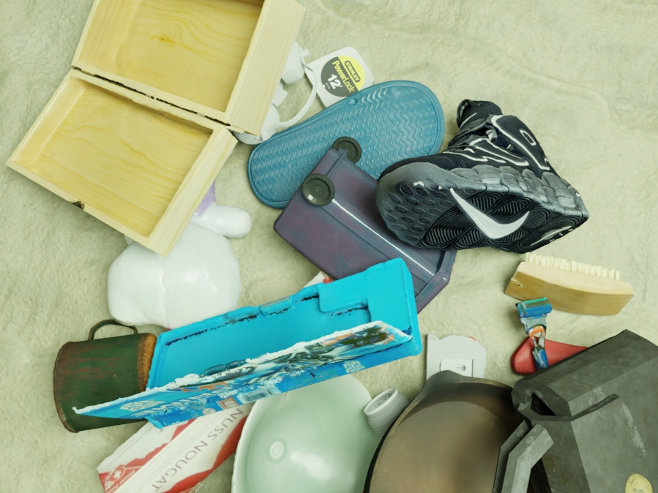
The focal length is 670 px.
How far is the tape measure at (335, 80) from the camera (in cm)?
72.8
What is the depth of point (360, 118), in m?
0.663
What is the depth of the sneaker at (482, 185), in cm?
62.6
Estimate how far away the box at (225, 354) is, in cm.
54.1
